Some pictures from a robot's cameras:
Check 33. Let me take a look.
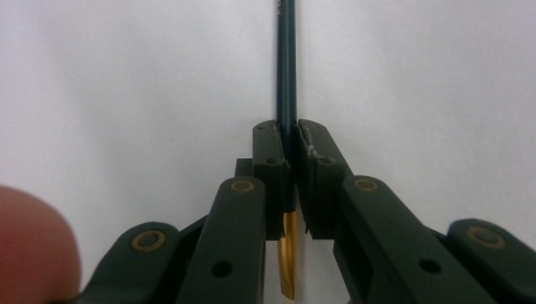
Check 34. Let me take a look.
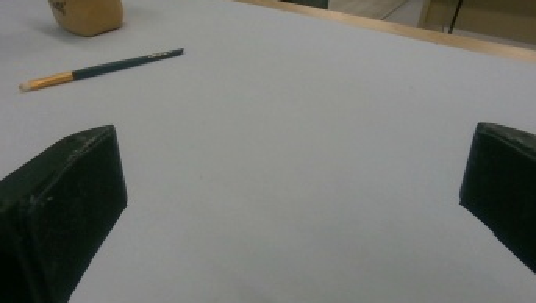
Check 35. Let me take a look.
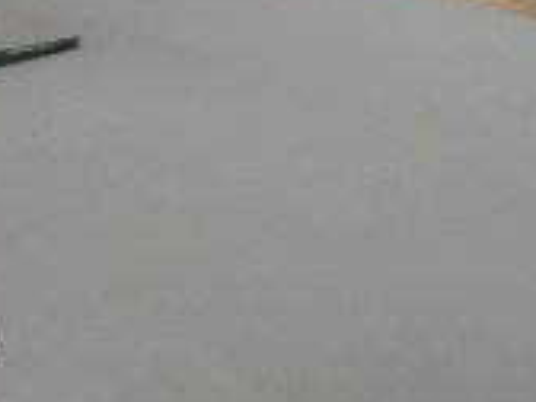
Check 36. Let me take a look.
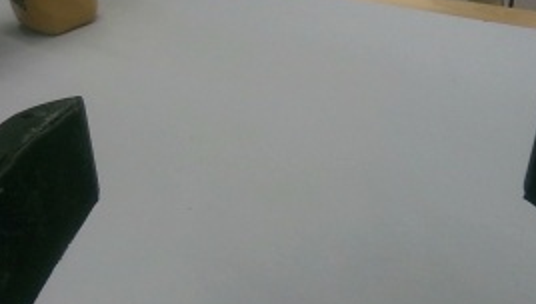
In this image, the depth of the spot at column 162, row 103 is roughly 12 in.
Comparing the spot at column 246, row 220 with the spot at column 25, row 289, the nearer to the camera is the spot at column 25, row 289.
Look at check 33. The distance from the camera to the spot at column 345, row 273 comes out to 3 in.
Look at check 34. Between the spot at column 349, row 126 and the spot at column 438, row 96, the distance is 4 in.
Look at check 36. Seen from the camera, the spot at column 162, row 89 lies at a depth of 13 in.
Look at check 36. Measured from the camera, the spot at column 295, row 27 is 16 in away.
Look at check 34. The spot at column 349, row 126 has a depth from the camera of 10 in.
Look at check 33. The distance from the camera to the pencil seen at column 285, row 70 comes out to 4 in.
